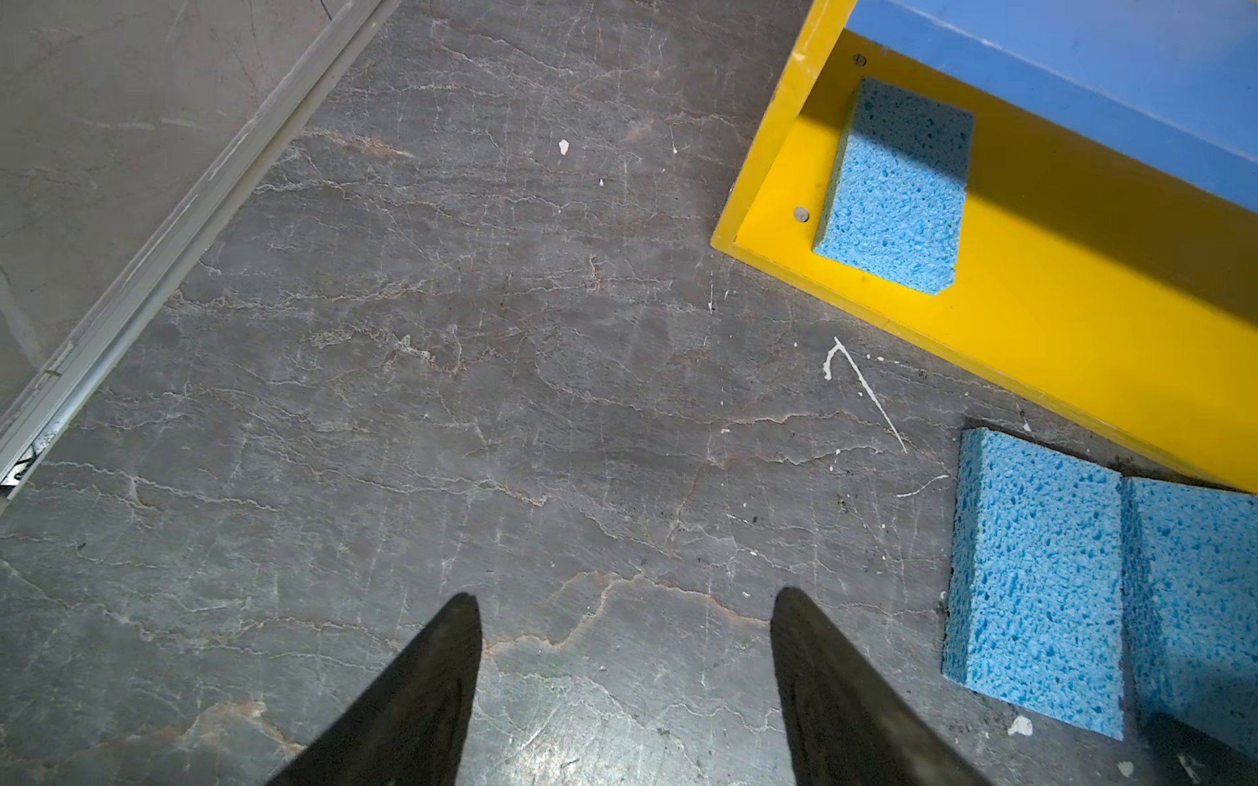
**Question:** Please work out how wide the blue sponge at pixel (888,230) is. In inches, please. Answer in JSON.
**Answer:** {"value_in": 3.1}

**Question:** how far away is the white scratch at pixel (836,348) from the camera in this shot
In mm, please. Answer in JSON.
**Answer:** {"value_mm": 258}

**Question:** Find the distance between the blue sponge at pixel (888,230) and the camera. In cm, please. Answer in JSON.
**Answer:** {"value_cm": 25.0}

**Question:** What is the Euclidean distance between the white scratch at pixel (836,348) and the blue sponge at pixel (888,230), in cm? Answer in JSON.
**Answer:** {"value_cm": 6.8}

